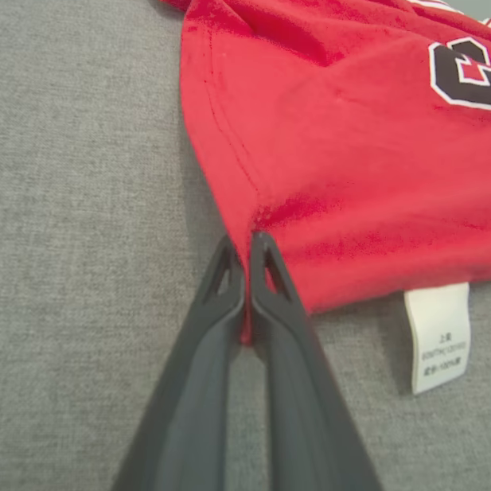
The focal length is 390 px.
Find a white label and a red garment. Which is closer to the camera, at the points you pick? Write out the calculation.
White label: at (434, 305), depth ~ 13.5 cm
Red garment: at (413, 139), depth ~ 20.0 cm
Depths: 13.5 < 20.0
Closer: white label
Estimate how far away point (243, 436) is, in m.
0.10
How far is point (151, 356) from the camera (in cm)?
11.1
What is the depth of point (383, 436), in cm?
11.3
